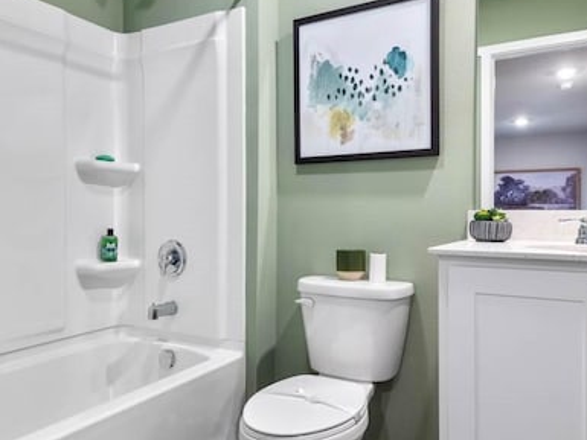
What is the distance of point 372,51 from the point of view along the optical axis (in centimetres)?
213

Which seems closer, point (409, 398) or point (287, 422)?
point (287, 422)

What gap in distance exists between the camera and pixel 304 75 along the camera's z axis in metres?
2.29

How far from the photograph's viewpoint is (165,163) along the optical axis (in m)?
2.46

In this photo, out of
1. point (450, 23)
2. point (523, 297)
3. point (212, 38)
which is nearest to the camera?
point (523, 297)

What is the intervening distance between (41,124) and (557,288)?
2.12 meters

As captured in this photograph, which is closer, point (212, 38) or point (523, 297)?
point (523, 297)

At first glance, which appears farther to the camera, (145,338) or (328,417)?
(145,338)

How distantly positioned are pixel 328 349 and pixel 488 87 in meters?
1.20

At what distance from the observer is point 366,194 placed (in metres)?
2.15

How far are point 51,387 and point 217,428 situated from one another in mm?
768

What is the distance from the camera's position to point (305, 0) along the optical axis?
2.33 m

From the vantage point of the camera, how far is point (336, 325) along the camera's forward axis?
6.36ft

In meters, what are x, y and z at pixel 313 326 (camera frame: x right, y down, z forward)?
(0.08, 0.44, 2.00)

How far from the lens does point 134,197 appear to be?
2576mm

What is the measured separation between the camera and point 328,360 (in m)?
1.95

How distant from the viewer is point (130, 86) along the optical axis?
261 cm

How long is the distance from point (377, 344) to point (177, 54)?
1.66 metres

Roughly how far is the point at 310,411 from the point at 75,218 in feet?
4.97

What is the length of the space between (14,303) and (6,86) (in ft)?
2.99

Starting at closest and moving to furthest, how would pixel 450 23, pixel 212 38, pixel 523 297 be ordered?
pixel 523 297, pixel 450 23, pixel 212 38

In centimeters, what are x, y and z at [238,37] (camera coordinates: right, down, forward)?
(-25, -82, 229)

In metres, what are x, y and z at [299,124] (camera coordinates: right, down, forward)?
(0.03, -0.44, 2.30)
